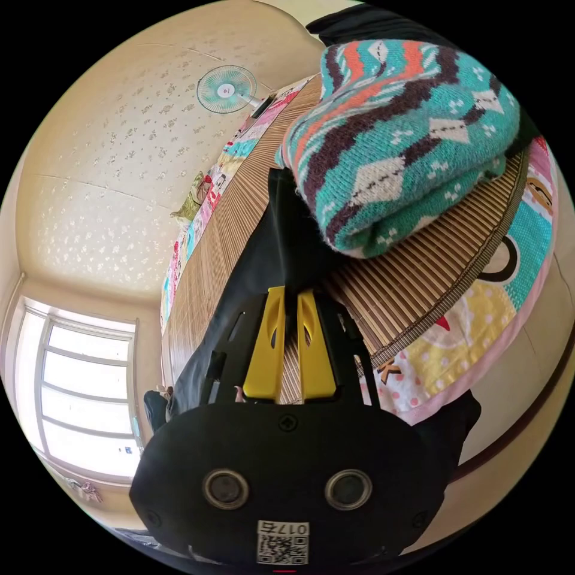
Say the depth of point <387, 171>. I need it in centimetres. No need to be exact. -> It's 9 centimetres away.
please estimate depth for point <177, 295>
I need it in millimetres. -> Estimated at 1061 millimetres.
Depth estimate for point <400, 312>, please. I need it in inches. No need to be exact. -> Close to 7 inches.
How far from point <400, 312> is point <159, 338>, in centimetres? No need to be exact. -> That's roughly 265 centimetres.
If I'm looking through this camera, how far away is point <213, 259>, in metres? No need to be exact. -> About 0.65 metres.
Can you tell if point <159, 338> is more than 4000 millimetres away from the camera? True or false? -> False
